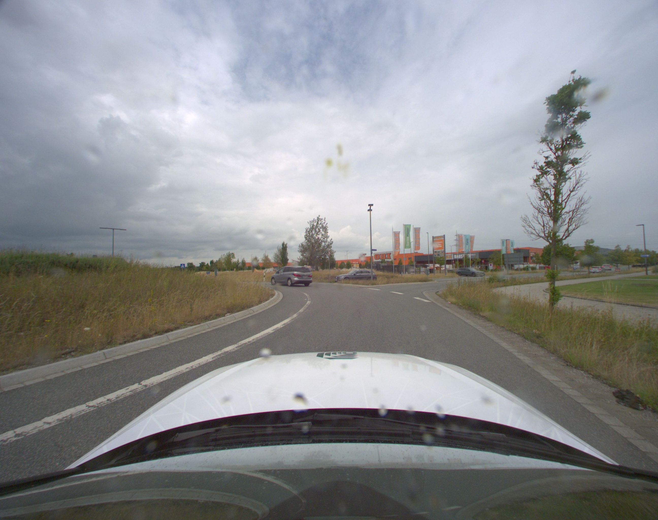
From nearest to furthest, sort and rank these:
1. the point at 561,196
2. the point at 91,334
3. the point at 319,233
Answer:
the point at 91,334 < the point at 561,196 < the point at 319,233

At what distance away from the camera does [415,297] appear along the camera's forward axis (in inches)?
457

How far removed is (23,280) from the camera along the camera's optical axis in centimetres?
734

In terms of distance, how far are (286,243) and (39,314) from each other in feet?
152

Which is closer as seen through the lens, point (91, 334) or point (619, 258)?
point (91, 334)

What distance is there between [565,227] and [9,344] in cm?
1150

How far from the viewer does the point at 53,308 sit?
5709mm

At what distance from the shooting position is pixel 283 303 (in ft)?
33.0

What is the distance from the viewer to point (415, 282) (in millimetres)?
24206

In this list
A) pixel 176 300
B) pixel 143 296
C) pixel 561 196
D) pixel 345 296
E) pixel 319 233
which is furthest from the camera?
pixel 319 233

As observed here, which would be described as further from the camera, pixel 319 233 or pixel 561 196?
pixel 319 233

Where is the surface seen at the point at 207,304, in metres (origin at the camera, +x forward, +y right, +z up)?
(7.86, -4.03, -1.46)

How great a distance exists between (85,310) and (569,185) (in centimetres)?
1252

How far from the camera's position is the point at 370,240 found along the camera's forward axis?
74.5ft

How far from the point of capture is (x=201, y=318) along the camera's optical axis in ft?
20.9

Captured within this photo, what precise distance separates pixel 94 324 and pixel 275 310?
442 cm

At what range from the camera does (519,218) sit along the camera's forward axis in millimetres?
6515

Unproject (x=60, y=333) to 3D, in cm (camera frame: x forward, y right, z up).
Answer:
(435, -483, -130)

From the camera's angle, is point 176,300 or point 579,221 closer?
point 579,221

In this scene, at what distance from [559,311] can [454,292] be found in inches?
189

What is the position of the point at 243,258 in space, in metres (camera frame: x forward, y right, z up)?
(79.10, -28.99, 0.04)

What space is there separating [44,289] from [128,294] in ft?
6.27

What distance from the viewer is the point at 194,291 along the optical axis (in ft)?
29.1
